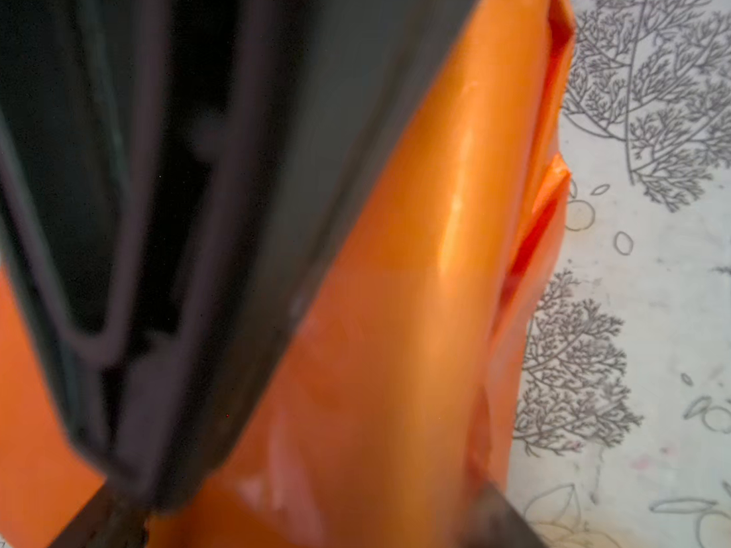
1. Quick one: gripper-relative move to the glossy bright orange paper at (x=379, y=430), all three components? A rough figure will do.
1 cm to the right, 3 cm up, 1 cm back
